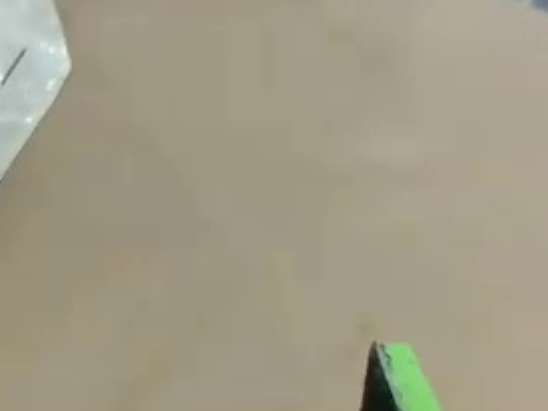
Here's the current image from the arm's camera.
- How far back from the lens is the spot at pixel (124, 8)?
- Approximately 57.3 cm.
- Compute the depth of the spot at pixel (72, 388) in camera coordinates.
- Approximately 46.8 cm.
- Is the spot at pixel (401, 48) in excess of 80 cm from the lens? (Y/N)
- N.
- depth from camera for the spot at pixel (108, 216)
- Approximately 51.2 cm.
